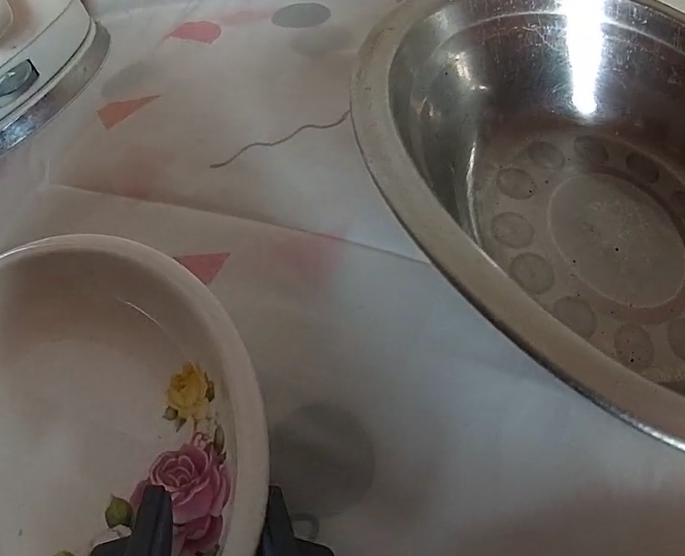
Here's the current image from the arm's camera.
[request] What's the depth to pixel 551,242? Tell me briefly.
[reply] Estimated at 157 mm.
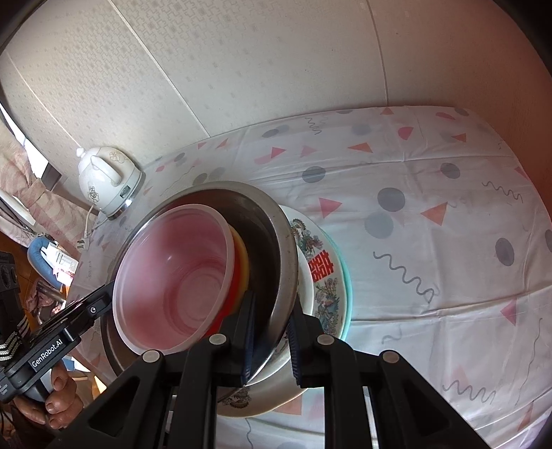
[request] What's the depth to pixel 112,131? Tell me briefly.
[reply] Estimated at 408 mm.
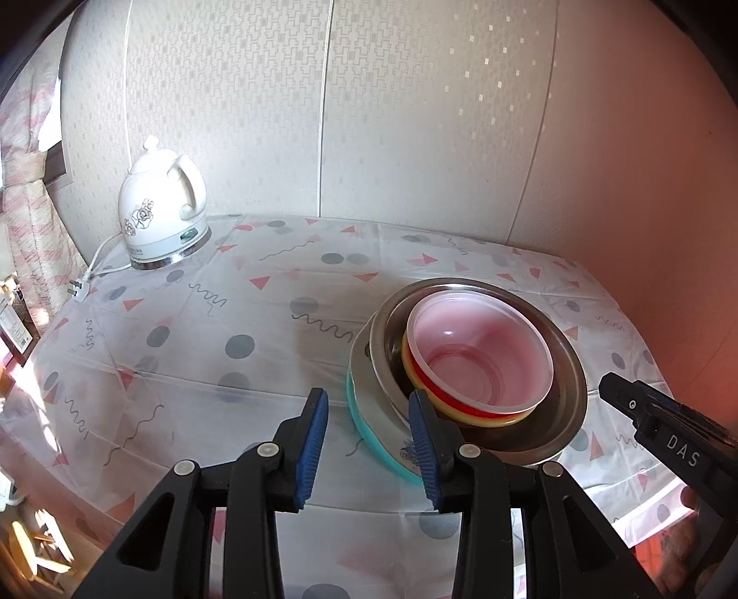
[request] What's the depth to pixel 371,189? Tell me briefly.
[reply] Estimated at 461 mm.
